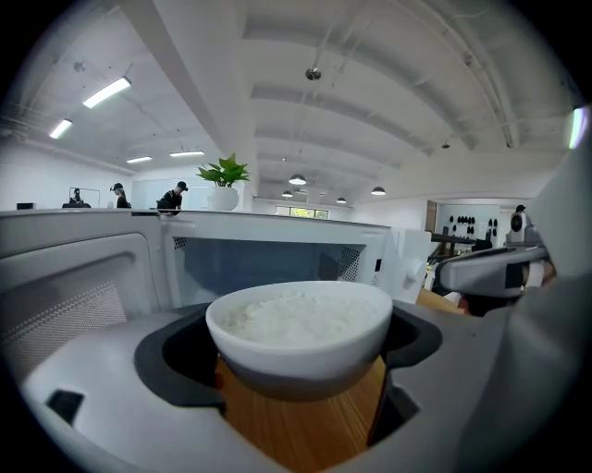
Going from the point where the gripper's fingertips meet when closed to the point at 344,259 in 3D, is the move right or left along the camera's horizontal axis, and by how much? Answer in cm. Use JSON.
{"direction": "right", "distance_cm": 8.7}

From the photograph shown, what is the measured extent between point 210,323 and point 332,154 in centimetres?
529.0

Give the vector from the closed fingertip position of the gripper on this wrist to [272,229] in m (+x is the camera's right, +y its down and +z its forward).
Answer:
(-0.038, -0.061, 0.061)

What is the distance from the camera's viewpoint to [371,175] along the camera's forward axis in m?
5.423

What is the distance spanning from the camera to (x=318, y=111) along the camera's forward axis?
266.5 cm

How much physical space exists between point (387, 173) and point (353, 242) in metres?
6.680

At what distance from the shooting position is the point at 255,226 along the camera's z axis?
0.166m

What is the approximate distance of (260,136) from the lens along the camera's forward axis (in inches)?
140.75

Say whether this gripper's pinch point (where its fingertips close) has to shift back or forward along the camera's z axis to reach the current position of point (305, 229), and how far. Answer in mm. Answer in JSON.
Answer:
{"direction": "forward", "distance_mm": 71}

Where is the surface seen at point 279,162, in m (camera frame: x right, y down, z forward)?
(-0.634, -2.747, 4.803)

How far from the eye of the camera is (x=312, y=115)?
2804mm

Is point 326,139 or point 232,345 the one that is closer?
point 232,345

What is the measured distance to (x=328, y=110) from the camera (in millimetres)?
2540

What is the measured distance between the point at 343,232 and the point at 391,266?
10.9 centimetres

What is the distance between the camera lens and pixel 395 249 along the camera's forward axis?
202mm

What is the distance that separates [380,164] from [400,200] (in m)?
1.767

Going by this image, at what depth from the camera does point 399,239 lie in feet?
0.647

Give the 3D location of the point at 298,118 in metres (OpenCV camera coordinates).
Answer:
(0.035, -3.003, 2.947)

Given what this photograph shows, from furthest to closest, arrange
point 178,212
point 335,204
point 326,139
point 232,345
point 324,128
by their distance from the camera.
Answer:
point 335,204 → point 326,139 → point 324,128 → point 178,212 → point 232,345

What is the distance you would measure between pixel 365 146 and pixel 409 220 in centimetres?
331.4

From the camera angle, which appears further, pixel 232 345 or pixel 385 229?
pixel 385 229

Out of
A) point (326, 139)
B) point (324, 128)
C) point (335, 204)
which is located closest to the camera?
point (324, 128)

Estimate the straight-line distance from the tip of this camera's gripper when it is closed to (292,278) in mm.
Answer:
360

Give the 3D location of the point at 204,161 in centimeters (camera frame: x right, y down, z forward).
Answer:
(-290.7, -237.1, 363.7)

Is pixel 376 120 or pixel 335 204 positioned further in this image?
pixel 335 204

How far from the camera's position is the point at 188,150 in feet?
10.071

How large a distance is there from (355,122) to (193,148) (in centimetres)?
449.0
